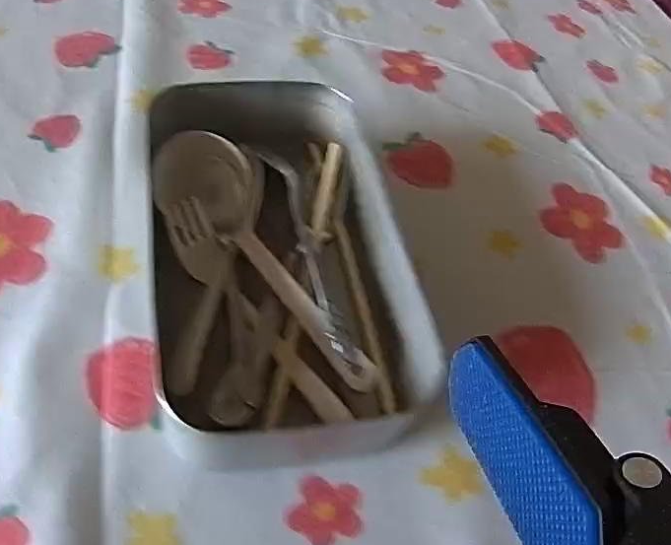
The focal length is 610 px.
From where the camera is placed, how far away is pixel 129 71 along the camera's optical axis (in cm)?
41.2

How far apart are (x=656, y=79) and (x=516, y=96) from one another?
0.711ft

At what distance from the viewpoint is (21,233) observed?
31.6 centimetres

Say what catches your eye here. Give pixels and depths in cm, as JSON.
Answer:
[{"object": "white flowered tablecloth", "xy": [13, 118], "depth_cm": 36.4}, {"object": "metal tray", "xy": [289, 443], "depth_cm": 24.4}]

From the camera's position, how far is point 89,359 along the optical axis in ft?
0.935

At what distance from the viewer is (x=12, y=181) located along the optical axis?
0.334 m

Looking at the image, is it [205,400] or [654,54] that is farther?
[654,54]

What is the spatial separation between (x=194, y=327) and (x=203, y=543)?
10.9 centimetres

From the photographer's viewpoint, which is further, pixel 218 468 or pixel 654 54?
pixel 654 54

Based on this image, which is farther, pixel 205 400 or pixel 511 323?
pixel 511 323

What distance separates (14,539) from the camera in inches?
8.89

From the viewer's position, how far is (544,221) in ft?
1.332

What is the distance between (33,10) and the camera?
1.443 ft

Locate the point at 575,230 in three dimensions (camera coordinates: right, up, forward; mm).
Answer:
(172, 24, 408)

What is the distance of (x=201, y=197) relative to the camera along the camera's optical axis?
1.073 ft

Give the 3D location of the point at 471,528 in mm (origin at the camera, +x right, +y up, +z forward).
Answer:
(71, -127, 278)

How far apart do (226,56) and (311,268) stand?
214 millimetres

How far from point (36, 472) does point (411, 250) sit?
9.52 inches
